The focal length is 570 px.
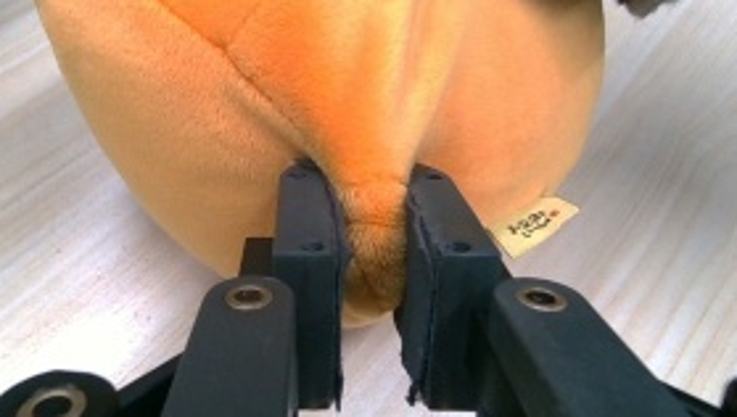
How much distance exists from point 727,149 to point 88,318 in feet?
0.748

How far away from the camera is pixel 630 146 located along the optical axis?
8.55 inches

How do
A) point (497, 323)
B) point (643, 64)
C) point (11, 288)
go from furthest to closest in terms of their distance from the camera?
point (643, 64) → point (11, 288) → point (497, 323)

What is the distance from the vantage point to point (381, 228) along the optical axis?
3.69 inches

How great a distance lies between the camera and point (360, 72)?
10.2 centimetres

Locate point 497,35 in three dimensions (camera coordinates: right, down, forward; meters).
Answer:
(0.025, -0.033, 0.111)

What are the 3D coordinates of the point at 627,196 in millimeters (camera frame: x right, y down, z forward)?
(87, -4, 204)

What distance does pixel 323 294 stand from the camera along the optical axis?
0.259ft

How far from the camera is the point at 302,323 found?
76mm

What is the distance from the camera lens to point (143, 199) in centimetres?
11.8

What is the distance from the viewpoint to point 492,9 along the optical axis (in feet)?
0.365

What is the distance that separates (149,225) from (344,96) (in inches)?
3.71

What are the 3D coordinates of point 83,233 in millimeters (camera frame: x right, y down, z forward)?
(-82, 7, 157)

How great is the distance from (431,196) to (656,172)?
152 millimetres

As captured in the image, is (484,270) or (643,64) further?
(643,64)

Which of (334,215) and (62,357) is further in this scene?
(62,357)

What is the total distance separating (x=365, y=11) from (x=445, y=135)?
2.6cm

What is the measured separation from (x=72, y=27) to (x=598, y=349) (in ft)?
0.299

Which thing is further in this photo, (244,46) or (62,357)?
(62,357)

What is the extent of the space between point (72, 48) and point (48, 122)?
9.5 centimetres

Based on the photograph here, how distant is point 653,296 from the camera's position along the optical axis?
7.26 inches

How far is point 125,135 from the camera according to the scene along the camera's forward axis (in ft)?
0.371

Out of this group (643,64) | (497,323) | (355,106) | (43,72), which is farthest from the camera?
(643,64)
